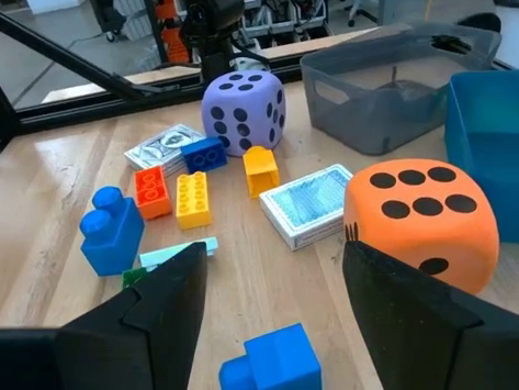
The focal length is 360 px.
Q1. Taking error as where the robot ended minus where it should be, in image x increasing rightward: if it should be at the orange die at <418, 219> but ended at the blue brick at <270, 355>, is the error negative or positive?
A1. negative

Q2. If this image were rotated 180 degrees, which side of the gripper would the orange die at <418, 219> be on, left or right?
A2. left

